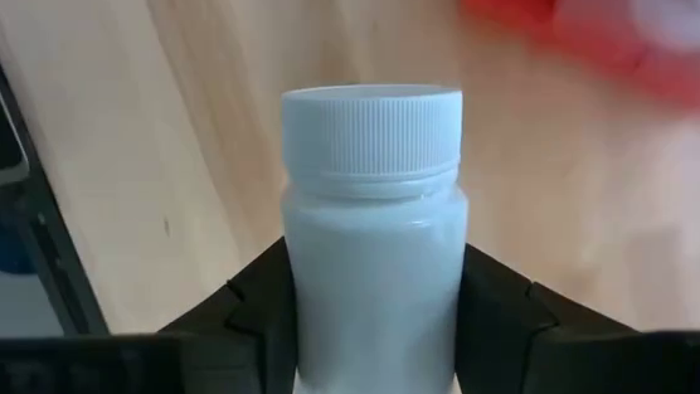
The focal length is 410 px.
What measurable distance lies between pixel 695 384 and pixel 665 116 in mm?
188

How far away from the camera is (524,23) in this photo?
0.170 m

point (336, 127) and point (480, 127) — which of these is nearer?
point (336, 127)

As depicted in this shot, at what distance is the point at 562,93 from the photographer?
0.178m

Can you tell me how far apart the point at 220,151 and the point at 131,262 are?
0.064 metres

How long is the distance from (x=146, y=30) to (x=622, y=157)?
0.211 metres

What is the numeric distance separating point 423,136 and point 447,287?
0.029 m

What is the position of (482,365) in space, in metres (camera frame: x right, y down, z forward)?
(0.024, 0.031, 0.077)

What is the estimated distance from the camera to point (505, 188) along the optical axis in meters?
0.186

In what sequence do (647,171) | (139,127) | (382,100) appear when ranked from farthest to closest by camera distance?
1. (647,171)
2. (139,127)
3. (382,100)

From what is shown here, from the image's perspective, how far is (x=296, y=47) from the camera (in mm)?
165

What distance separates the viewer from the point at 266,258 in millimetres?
87

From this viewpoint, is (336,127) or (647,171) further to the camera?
(647,171)

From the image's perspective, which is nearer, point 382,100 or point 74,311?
point 382,100

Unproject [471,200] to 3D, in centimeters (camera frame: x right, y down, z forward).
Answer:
(5.4, 0.2, 18.6)

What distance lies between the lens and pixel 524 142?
0.182 meters

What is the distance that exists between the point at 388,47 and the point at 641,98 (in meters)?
0.114

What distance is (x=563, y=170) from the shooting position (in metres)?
0.186

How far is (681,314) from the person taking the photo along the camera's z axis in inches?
8.16

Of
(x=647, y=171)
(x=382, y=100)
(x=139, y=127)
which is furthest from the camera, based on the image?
(x=647, y=171)

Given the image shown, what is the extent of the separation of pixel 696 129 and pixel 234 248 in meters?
0.213

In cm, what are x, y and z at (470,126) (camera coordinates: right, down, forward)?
(5.2, -3.1, 17.8)

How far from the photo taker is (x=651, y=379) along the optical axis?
0.042 meters
